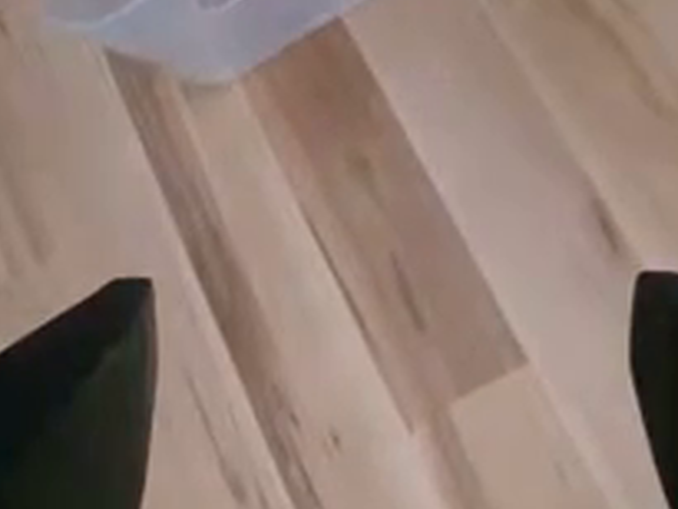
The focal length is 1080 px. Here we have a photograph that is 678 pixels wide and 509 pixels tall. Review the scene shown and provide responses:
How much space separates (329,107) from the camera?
0.375 meters

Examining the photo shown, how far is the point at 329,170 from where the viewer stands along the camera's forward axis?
370mm

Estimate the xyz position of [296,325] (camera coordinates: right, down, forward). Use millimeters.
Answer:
(-15, 23, 364)

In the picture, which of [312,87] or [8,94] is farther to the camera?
[8,94]

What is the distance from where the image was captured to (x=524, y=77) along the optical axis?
1.158ft

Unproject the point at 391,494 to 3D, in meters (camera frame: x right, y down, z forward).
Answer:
(0.016, 0.073, 0.343)

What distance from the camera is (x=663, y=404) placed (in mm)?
101

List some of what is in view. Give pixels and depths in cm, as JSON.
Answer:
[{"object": "wooden table", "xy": [550, 203], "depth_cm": 34.2}]

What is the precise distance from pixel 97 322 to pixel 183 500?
0.932ft

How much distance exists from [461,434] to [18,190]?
19.5 centimetres

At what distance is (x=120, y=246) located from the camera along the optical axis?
393 mm

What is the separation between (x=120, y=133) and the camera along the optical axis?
40.2cm

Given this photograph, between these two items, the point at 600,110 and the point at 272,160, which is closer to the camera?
the point at 600,110

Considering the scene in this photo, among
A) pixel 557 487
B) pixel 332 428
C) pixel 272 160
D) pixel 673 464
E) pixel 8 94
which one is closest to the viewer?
pixel 673 464

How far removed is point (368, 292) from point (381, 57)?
82 millimetres

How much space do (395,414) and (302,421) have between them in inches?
1.24

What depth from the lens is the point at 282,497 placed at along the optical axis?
35.5 centimetres

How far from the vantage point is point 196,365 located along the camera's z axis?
1.224 ft
